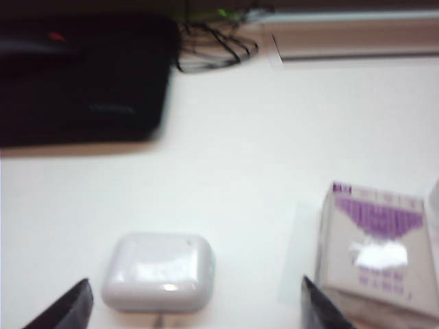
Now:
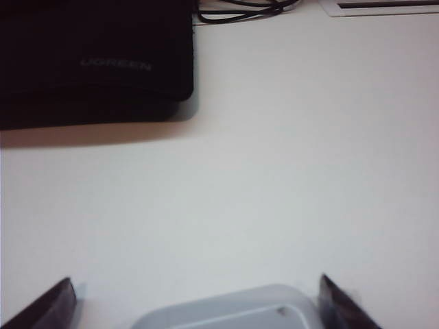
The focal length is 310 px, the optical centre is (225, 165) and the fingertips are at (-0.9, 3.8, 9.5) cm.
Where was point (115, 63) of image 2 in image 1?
[108, 107]
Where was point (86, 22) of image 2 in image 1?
[91, 77]
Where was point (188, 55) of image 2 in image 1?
[159, 100]
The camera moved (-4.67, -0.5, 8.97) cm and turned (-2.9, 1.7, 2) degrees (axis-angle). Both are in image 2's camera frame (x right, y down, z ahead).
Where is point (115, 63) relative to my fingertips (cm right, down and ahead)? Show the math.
In image 1: (108, 107)
Lens distortion: small
Corrected for the turn = (108, 107) rotated by (2.9, -1.7, -2) degrees = (94, 94)
Shift in y = 94 - 63 = 31 px
Pixels from centre = 94 - 165 = -71 px
Depth = (focal length * move down - pixels from centre * move ahead) / shift = (310 * (-0.5) - (-71) * 8.97) / 31 = (-155 - (-636.87)) / 31 = 481.87 / 31 = 15.5 cm
Right of the camera = (x - centre x) * depth / focal length = (115 - 225) * 15.5 / 310 = -5.5 cm
Down from the camera = (y - centre y) * depth / focal length = (63 - 165) * 15.5 / 310 = -5.1 cm
From the fingertips = (right, down, depth) - fingertips = (-5.5, -5.1, 15.5) - (-0.9, 3.8, 9.5) = (-4.6, -8.9, 6.0) cm
Between the fingers? no
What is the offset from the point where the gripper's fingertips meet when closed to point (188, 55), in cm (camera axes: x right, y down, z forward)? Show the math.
In image 1: (159, 100)
Lens distortion: small
Corrected for the turn = (159, 100) rotated by (2.9, -1.7, -2) degrees = (146, 85)
Shift in x = 146 - 188 = -42 px
Pixels from centre = 146 - 225 = -79 px
Depth = (focal length * move right - pixels from centre * move ahead) / shift = (310 * (-4.67) - (-79) * 8.97) / (-42) = (-1447.7 - (-708.63)) / (-42) = -739.07 / (-42) = 17.6 cm
Right of the camera = (x - centre x) * depth / focal length = (188 - 225) * 17.6 / 310 = -2.1 cm
Down from the camera = (y - centre y) * depth / focal length = (55 - 165) * 17.6 / 310 = -6.2 cm
From the fingertips = (right, down, depth) - fingertips = (-2.1, -6.2, 17.6) - (-0.9, 3.8, 9.5) = (-1.2, -10.0, 8.1) cm
Between the fingers? no
